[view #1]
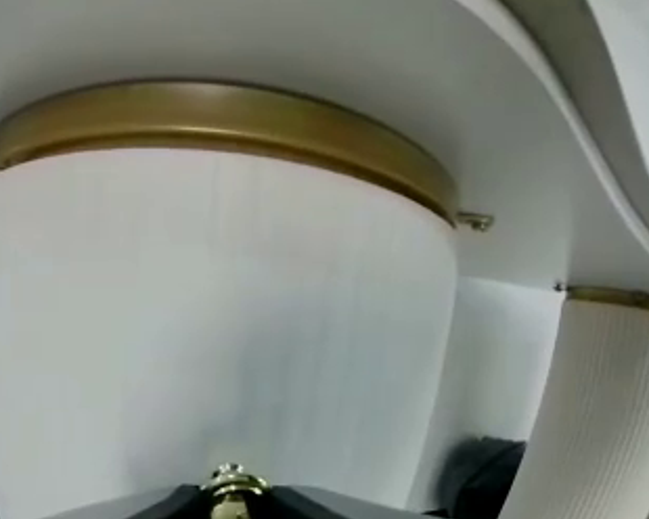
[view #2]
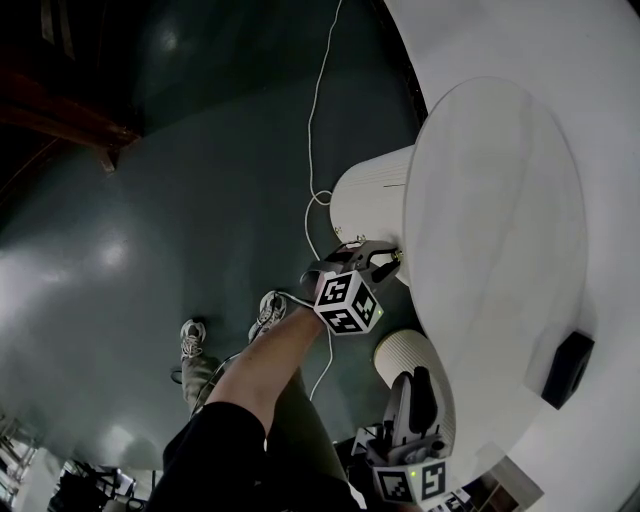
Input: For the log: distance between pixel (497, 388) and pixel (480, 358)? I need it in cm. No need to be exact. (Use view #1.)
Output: 12 cm
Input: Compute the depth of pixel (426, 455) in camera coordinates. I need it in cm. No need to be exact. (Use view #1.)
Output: 71 cm
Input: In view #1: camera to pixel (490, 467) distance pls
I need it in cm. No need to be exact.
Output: 65 cm
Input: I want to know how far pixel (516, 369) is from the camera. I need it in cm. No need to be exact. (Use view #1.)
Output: 82 cm
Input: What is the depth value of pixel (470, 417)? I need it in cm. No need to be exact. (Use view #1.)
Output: 76 cm
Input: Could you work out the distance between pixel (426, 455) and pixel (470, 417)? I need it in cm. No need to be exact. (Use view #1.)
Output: 15 cm
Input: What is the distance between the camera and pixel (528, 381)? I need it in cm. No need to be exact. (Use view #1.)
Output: 84 cm
